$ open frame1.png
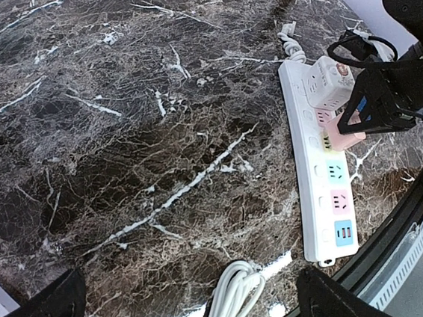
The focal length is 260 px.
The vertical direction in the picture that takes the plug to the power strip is down.
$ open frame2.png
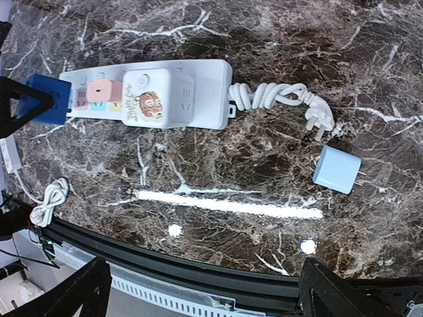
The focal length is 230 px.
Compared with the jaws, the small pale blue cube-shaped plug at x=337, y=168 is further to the right in the image.
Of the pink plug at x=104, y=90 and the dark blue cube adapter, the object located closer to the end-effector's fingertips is the pink plug.
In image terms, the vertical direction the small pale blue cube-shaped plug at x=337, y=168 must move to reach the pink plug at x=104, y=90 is up.
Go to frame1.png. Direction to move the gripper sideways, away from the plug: left.
